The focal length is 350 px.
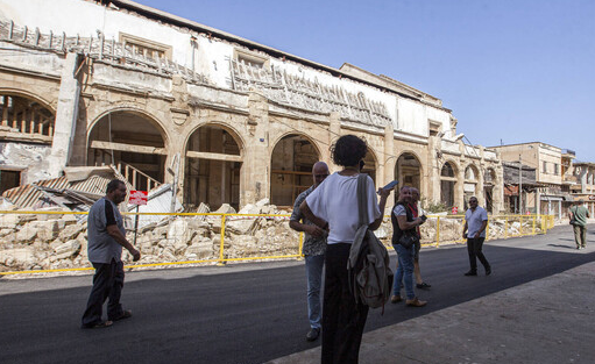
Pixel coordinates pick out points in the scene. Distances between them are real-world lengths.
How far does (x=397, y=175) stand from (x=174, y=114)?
1938 cm

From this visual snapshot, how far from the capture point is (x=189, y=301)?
522 cm

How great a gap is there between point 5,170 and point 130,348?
1268 centimetres

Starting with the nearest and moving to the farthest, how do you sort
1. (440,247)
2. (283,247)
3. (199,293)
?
(199,293) < (283,247) < (440,247)

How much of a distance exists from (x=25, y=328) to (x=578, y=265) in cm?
1118

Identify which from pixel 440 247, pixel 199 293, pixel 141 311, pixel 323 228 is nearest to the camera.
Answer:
pixel 323 228

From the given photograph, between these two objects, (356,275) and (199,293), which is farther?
(199,293)

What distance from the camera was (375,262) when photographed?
7.32ft

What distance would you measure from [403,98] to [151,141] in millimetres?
18891

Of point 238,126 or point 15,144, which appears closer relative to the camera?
point 15,144

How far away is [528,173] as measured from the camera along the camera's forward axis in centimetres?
3708

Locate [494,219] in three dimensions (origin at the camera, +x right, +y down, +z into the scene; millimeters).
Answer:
(11102, 2104, 19319)

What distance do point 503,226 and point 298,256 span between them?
1567 centimetres

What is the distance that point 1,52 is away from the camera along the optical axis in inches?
466

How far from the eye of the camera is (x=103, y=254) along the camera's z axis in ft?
13.1

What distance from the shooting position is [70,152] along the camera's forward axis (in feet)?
40.3

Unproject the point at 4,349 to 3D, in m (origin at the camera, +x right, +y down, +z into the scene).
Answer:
(-2.81, 1.60, 3.28)

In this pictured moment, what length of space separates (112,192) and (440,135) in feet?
90.4

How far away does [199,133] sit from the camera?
19.2 m

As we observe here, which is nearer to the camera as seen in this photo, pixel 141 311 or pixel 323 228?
pixel 323 228

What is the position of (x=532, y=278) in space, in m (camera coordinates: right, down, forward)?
(4.85, 1.99, 7.01)

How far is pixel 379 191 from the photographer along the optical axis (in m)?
2.99

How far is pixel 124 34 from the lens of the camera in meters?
16.6
